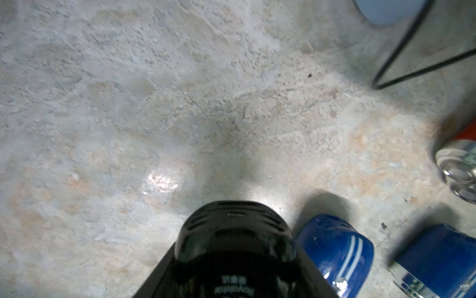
As viewed from the wrist camera, by how much is the blue shaver at 335,247 above or below the gripper's line? (in mm)
Down 25 mm.
Tell me the sideways offset of the blue shaver at 335,247 relative to the end effector. (in mm)
Right 73 mm.
How much reach is still needed along the approach axis to get level with the blue shaver at 335,247? (in mm)
17 mm.
